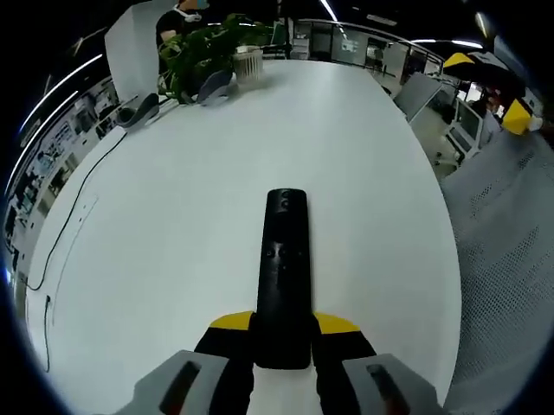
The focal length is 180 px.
Can you see a white desk?

yes

